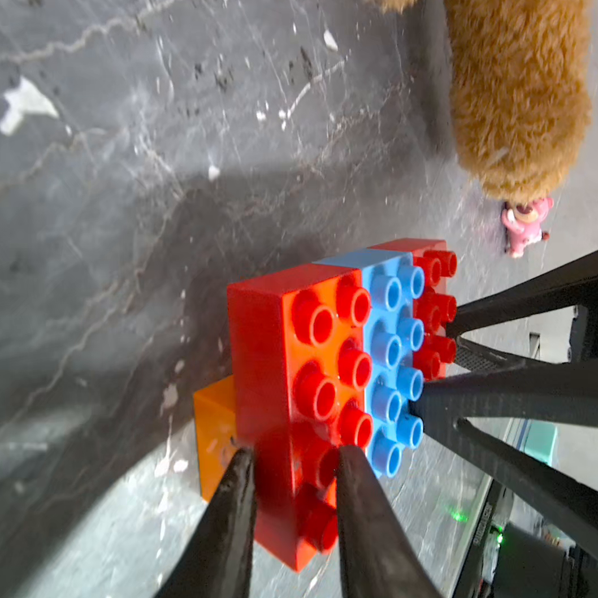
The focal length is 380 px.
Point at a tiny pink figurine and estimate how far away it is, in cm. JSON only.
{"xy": [523, 216], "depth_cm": 36.9}
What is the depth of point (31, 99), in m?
0.076
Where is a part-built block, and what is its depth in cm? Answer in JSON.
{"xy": [300, 311], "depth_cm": 8.6}
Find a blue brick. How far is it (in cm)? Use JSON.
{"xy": [391, 276], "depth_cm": 11.8}
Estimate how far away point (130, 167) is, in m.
0.092
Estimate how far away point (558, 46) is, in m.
0.184
